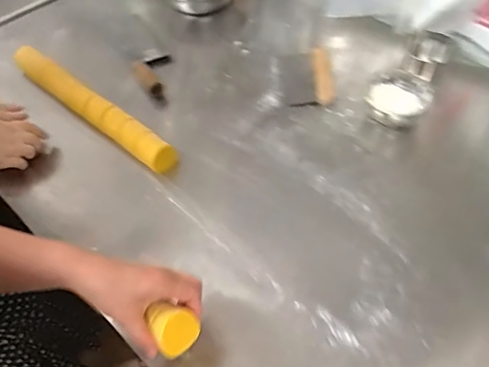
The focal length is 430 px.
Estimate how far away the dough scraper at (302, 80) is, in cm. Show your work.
Endpoints: (316, 46), (316, 105)
Real span: about 11.2 cm
Span in the image = 105 - 46 = 59 px
Distance from the camera = focal length * real span / span in the image = 430 * 11.2 / 59 = 81.6 cm
